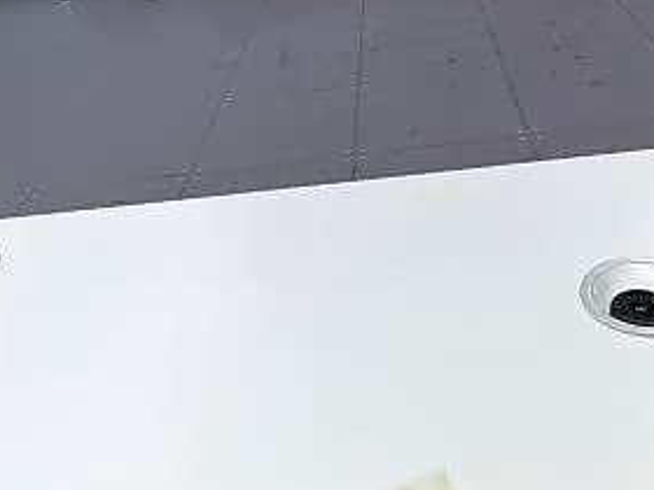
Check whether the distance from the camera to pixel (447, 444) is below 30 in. Yes
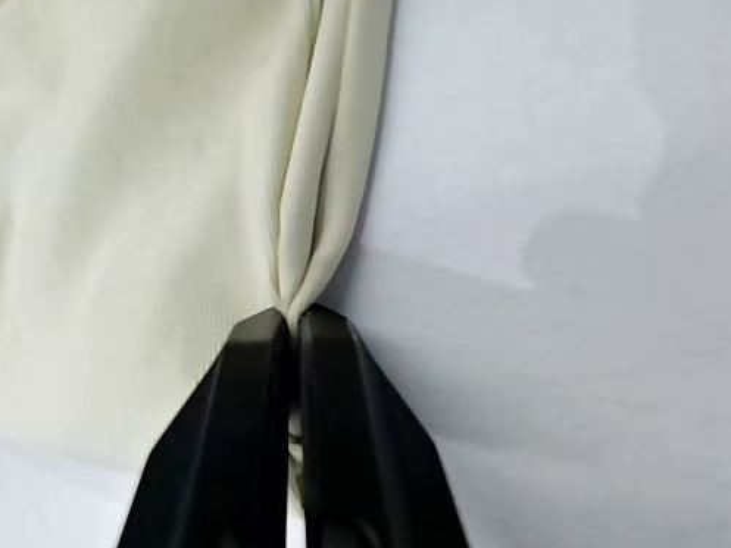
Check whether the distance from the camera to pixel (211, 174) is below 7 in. Yes
